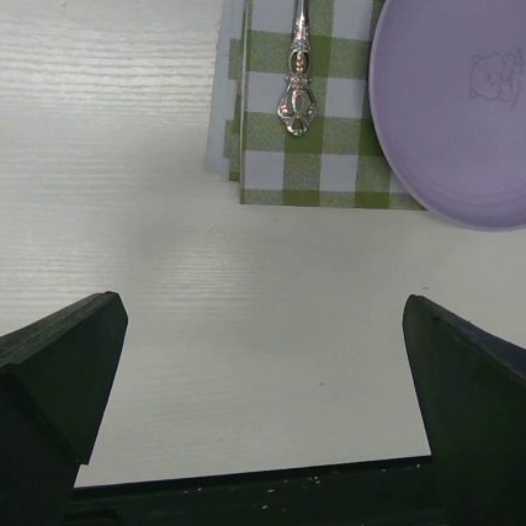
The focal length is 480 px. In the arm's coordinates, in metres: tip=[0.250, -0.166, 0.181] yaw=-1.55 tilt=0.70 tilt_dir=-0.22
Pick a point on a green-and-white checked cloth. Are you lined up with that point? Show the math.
Green-and-white checked cloth: pixel (335, 166)
Where the gripper would land if it went straight down: (219, 218)
Offset right in the image ≈ 0.077 m
Offset up in the image ≈ 0.033 m
Image right, in the arm's axes = (cos(yaw), sin(yaw)) = (cos(-1.55), sin(-1.55)) = (0.021, -1.000)
Image up, in the arm's axes = (-sin(yaw), cos(yaw)) = (1.000, 0.021)
Move = offset right × image right + offset up × image up = 0.077 × (0.021, -1.000) + 0.033 × (1.000, 0.021) = (0.035, -0.076) m
Goal = tip + move = (0.250, -0.166) + (0.035, -0.076) = (0.285, -0.242) m
Length of the move = √(0.035² + (-0.076)²) = 0.084 m
Lined up (within 0.02 m)? 0.084 ≥ 0.02, so no
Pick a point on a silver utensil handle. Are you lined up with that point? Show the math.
Silver utensil handle: pixel (297, 111)
Where the gripper would land if it went straight down: (219, 218)
Offset right in the image ≈ 0.050 m
Offset up in the image ≈ 0.068 m
Image right, in the arm's axes = (cos(yaw), sin(yaw)) = (cos(-1.55), sin(-1.55)) = (0.021, -1.000)
Image up, in the arm's axes = (-sin(yaw), cos(yaw)) = (1.000, 0.021)
Move = offset right × image right + offset up × image up = 0.050 × (0.021, -1.000) + 0.068 × (1.000, 0.021) = (0.069, -0.049) m
Goal = tip + move = (0.250, -0.166) + (0.069, -0.049) = (0.319, -0.215) m
Length of the move = √(0.069² + (-0.049)²) = 0.085 m
Lined up (within 0.02 m)? 0.085 ≥ 0.02, so no
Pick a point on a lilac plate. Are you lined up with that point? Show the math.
Lilac plate: pixel (513, 59)
Where the gripper would land if it went straight down: (219, 218)
Offset right in the image ≈ 0.197 m
Offset up in the image ≈ 0.105 m
Image right, in the arm's axes = (cos(yaw), sin(yaw)) = (cos(-1.55), sin(-1.55)) = (0.021, -1.000)
Image up, in the arm's axes = (-sin(yaw), cos(yaw)) = (1.000, 0.021)
Move = offset right × image right + offset up × image up = 0.197 × (0.021, -1.000) + 0.105 × (1.000, 0.021) = (0.109, -0.195) m
Goal = tip + move = (0.250, -0.166) + (0.109, -0.195) = (0.359, -0.361) m
Length of the move = √(0.109² + (-0.195)²) = 0.223 m
Lined up (within 0.02 m)? 0.223 ≥ 0.02, so no
